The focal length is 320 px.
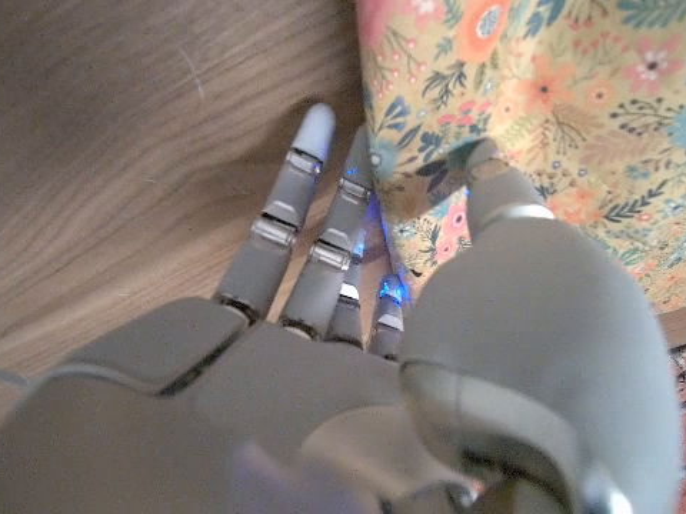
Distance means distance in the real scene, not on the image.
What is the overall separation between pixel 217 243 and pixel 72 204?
0.07 metres

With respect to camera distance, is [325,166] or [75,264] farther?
[75,264]

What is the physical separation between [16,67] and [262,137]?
0.09 metres

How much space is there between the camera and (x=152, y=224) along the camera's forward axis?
0.20 metres

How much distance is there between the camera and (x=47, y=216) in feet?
0.63

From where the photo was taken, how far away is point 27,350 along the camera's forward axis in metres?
0.28

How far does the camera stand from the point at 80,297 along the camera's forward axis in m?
0.24

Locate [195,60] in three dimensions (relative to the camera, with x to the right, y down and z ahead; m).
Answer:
(-0.061, -0.076, 0.144)

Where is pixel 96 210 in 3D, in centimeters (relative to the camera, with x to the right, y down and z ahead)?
(-13.5, -2.3, 19.3)

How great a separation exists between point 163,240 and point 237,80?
10.9 cm

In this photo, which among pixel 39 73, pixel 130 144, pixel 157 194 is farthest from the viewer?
pixel 157 194

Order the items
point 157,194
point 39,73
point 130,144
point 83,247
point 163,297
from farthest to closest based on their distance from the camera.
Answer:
point 163,297 > point 83,247 > point 157,194 > point 130,144 > point 39,73

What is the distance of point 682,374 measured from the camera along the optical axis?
418 mm

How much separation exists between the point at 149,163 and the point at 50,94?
0.131ft

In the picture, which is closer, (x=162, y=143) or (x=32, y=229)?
(x=162, y=143)

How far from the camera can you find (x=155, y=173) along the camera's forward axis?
0.588ft

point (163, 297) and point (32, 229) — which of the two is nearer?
point (32, 229)

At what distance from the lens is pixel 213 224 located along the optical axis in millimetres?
205

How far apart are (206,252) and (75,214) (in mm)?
67

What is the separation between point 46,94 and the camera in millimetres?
151

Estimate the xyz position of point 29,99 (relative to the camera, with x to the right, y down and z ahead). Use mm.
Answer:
(-131, -61, 152)

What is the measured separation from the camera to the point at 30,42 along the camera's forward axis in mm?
138

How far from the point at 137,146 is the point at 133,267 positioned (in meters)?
0.09
